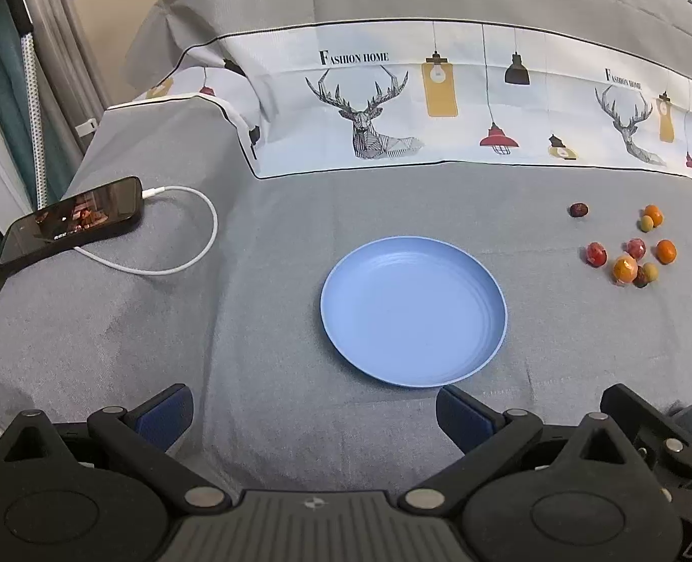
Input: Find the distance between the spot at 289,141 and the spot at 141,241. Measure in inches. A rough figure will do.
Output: 16
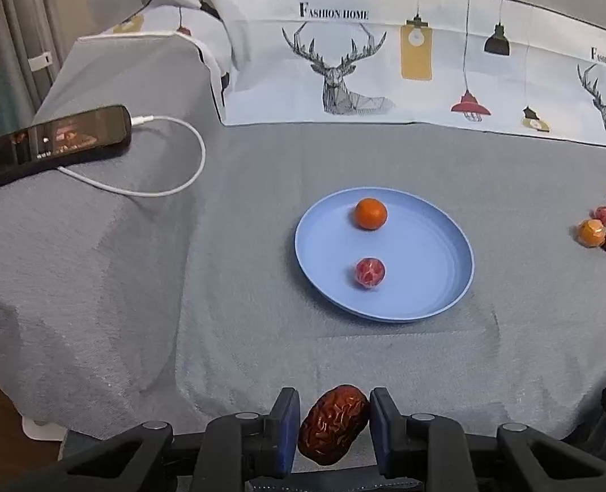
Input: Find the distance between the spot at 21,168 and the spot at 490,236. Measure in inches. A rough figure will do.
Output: 21
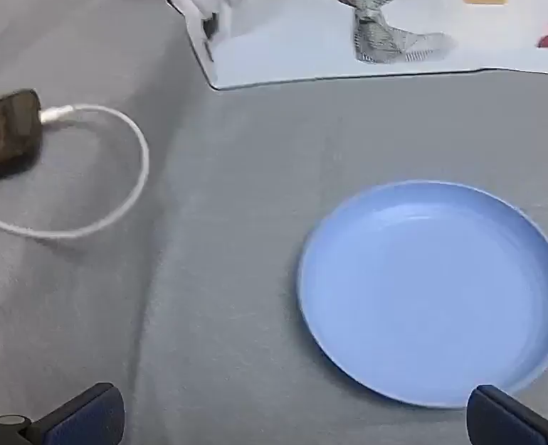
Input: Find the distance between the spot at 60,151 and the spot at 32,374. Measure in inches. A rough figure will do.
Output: 6
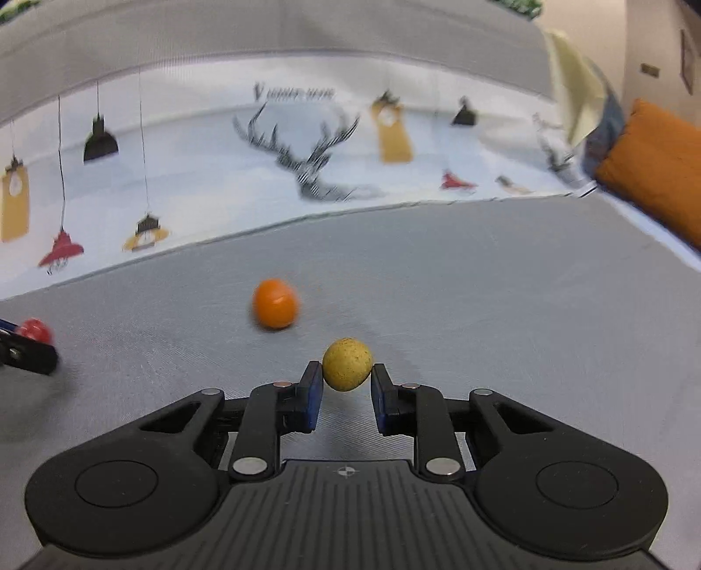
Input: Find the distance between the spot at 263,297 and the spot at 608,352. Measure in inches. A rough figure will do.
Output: 12
